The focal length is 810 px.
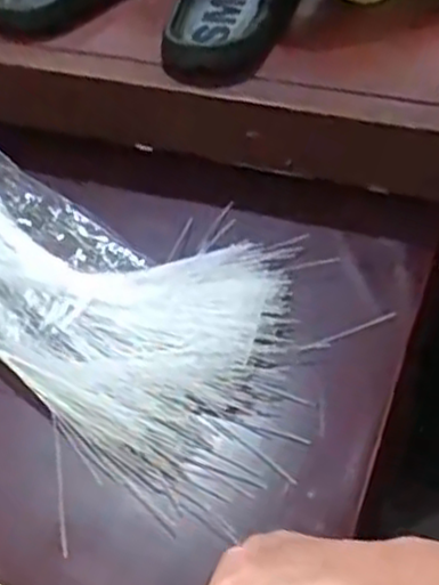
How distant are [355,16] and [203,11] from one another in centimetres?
15.1

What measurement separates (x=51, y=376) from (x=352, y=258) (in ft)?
0.794

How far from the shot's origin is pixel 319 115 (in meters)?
0.633

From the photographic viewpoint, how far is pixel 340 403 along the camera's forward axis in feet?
1.727

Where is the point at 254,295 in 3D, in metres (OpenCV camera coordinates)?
(0.025, 0.003, 0.577)

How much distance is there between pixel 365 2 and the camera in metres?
0.744

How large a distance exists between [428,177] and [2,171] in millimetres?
347

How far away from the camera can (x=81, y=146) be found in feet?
2.504

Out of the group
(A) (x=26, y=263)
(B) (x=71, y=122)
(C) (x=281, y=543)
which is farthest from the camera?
(B) (x=71, y=122)

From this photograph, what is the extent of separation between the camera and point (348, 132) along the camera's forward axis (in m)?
0.641

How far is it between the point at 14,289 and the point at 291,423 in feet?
0.747

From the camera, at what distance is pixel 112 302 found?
573mm

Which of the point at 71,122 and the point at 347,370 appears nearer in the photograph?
the point at 347,370

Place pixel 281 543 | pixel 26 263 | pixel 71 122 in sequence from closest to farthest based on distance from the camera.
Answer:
pixel 281 543 < pixel 26 263 < pixel 71 122

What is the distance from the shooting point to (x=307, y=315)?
575 mm

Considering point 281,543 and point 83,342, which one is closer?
point 281,543

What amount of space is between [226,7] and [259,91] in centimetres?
13.0

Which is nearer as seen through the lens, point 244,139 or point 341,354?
point 341,354

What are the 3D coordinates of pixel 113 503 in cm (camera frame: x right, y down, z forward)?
(-6.4, 12.8, 48.3)

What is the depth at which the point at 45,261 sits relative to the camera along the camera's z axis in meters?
0.613

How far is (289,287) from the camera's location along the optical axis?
58.7 centimetres

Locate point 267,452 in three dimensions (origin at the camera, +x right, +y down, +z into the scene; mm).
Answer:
(30, 99, 503)

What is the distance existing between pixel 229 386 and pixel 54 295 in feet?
0.493
